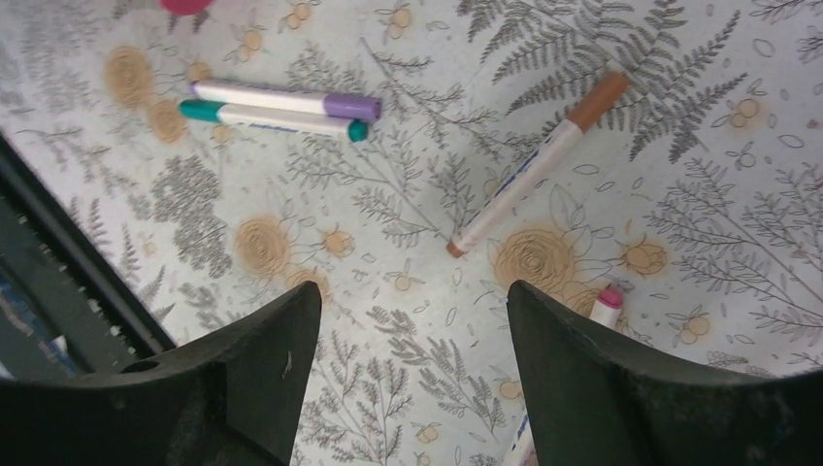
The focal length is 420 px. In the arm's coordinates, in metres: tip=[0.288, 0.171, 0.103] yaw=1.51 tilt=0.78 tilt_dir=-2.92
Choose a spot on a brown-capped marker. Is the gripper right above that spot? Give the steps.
Brown-capped marker: at (538, 166)
Spot straight below the gripper: (456, 250)
Gap right in the picture ≈ 0.042 m
Gap up in the picture ≈ 0.046 m
Picture right, in the arm's axes = (cos(yaw), sin(yaw)) = (cos(1.51), sin(1.51)) = (0.061, 0.998)
Picture up, in the arm's axes = (-sin(yaw), cos(yaw)) = (-0.998, 0.061)
Move = gap right × picture right + gap up × picture up = 0.042 × (0.061, 0.998) + 0.046 × (-0.998, 0.061) = (-0.043, 0.045) m
Goal = tip + move = (0.288, 0.171) + (-0.043, 0.045) = (0.245, 0.216) m
Distance to move = √((-0.043)² + 0.045²) = 0.062 m
Lined up (within 0.02 m)? 0.062 ≥ 0.02, so no
